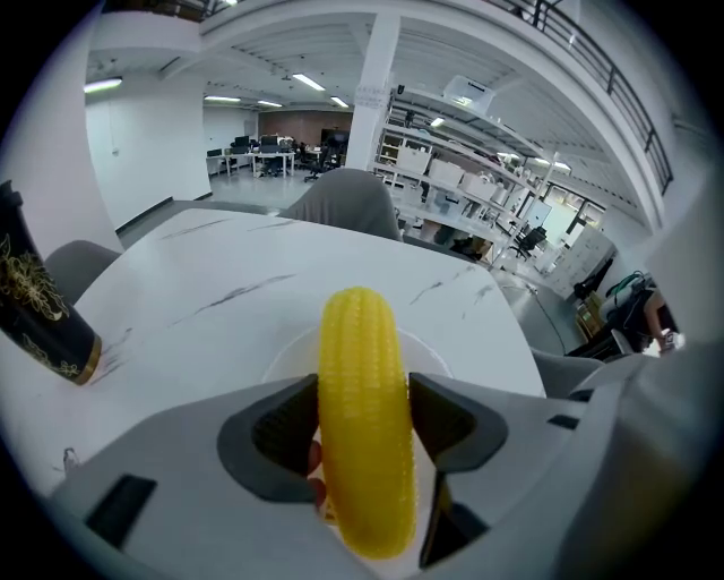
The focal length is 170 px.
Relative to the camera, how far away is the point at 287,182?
12.305 ft

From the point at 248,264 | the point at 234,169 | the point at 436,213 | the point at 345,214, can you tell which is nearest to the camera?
the point at 248,264

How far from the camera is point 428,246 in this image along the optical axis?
2.108 metres

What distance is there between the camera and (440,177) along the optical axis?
5.029ft

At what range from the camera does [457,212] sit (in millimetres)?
1761

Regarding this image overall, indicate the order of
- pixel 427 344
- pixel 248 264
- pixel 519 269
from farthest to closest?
1. pixel 519 269
2. pixel 248 264
3. pixel 427 344

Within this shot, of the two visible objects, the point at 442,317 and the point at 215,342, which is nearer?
the point at 215,342

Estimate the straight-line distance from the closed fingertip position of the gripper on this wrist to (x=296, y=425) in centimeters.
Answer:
5.9

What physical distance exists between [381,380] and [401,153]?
78.89 inches

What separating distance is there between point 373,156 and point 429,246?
1.257 meters

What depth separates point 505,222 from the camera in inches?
159.84

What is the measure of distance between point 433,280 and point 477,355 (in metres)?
0.117

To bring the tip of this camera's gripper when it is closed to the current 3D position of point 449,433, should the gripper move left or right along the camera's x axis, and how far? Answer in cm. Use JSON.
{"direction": "right", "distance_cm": 3.7}

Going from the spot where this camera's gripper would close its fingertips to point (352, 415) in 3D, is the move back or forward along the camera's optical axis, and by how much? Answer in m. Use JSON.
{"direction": "back", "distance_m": 0.025}

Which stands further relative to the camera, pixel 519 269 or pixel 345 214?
pixel 519 269

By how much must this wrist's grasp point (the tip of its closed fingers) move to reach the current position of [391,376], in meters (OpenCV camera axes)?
(0.009, -0.002, -0.013)

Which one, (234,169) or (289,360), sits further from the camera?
(234,169)

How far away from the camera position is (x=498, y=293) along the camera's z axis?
0.831 ft

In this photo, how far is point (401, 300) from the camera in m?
0.193

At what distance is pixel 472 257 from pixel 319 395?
2.567 metres

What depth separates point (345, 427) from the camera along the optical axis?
83 millimetres

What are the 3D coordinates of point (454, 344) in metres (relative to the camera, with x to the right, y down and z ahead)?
(0.096, 0.057, 0.164)

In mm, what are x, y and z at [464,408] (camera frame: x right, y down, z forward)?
(45, 53, 62)

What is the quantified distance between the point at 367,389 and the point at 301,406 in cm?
3.9

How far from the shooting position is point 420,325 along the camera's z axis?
174mm

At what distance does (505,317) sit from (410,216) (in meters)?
2.170

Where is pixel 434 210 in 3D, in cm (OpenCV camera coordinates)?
(87.7, -99.1, 188.7)
